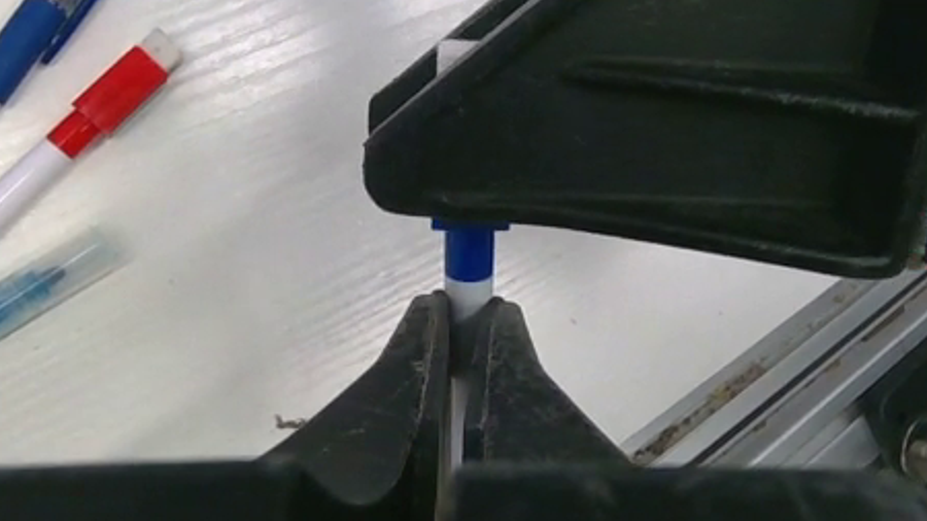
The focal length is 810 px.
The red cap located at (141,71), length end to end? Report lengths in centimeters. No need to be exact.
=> 4 centimeters
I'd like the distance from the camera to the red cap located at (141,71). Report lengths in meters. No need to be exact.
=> 0.21 meters
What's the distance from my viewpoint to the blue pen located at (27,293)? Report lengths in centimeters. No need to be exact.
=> 20 centimeters
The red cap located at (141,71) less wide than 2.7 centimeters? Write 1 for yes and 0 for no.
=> 1
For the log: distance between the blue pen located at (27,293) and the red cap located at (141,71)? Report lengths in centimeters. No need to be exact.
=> 6 centimeters
